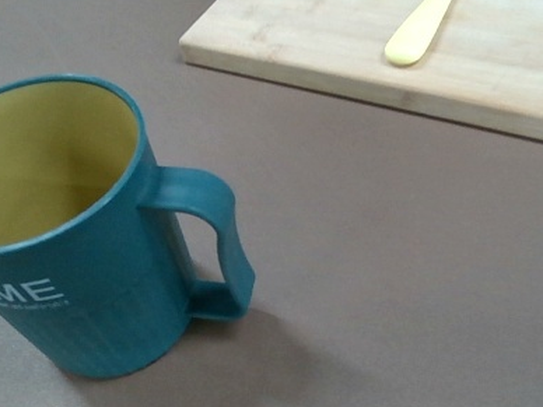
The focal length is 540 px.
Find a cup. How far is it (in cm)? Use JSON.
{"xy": [37, 192], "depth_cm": 23.4}
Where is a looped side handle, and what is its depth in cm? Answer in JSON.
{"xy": [198, 192], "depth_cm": 17.8}
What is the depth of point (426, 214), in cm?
26.3
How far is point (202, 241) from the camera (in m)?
0.269
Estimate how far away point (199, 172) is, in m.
0.183
